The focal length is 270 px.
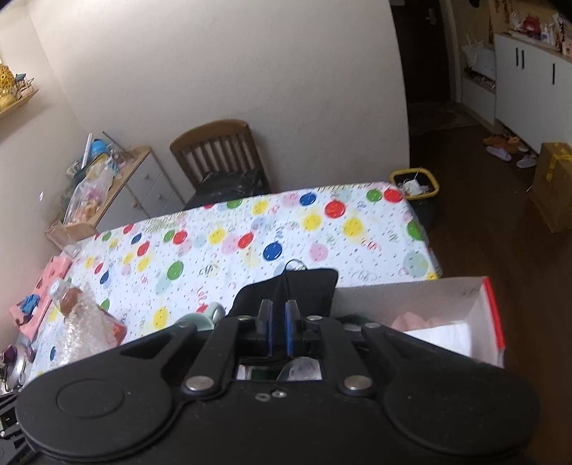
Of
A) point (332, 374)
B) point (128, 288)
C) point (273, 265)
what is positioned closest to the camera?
point (332, 374)

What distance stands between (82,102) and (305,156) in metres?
1.217

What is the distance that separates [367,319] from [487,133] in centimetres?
241.5

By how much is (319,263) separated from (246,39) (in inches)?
37.54

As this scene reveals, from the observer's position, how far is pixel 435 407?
0.045 m

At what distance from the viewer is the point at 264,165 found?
129.0cm

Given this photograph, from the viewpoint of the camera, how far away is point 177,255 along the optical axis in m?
0.565

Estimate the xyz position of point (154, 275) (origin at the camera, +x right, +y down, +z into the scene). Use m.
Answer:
(-0.292, 0.093, 0.543)

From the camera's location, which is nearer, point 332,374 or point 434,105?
point 332,374

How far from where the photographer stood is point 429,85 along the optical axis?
85.64 inches

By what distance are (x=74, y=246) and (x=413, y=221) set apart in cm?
103.3

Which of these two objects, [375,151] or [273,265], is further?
[375,151]

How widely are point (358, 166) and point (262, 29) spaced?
2.611 ft

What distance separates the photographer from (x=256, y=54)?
91.6cm

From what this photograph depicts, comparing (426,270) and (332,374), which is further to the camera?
(426,270)

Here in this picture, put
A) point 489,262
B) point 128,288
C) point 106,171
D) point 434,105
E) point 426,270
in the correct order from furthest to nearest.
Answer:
point 434,105 → point 489,262 → point 106,171 → point 128,288 → point 426,270

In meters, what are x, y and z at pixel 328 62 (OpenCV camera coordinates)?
(0.175, -0.698, 0.933)

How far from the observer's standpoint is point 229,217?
605 millimetres

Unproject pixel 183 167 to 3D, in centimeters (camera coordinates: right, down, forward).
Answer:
(-50.9, -33.0, 125.0)

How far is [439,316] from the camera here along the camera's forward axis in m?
0.290

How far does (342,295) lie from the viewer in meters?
0.287

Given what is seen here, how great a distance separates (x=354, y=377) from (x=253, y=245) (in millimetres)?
463

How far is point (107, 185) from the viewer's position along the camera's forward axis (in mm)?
917
